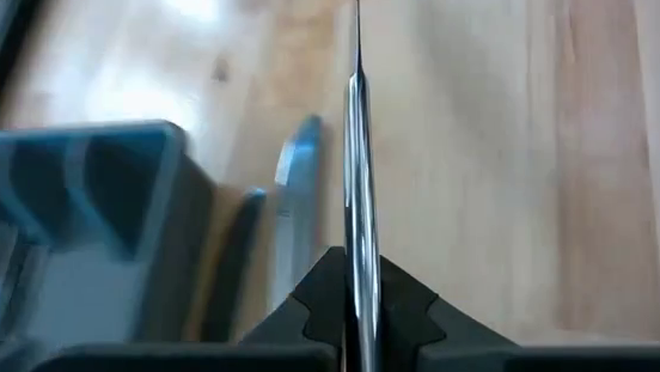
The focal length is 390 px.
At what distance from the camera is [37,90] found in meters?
0.28

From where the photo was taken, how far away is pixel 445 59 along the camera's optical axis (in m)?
0.18

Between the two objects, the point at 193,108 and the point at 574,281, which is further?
the point at 193,108

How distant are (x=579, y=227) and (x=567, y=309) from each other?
3.0cm

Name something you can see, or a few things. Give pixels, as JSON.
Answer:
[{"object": "knife", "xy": [360, 181]}]

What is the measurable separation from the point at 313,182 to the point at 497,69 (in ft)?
0.32

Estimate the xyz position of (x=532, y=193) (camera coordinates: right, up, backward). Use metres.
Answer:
(0.079, -0.003, -0.153)

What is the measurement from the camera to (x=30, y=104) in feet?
0.92

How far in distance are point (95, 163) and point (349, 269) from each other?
0.505ft

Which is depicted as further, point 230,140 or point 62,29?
point 62,29

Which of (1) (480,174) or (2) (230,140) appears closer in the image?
(1) (480,174)

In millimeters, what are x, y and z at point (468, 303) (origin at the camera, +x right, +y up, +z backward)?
(52, -44, -147)

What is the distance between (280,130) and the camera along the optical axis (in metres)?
0.20

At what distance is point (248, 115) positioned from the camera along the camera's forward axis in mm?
211

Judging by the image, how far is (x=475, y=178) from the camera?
16.2 cm

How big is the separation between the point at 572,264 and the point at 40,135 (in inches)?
9.68

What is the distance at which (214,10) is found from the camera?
0.25m

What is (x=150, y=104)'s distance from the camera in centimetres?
24.0
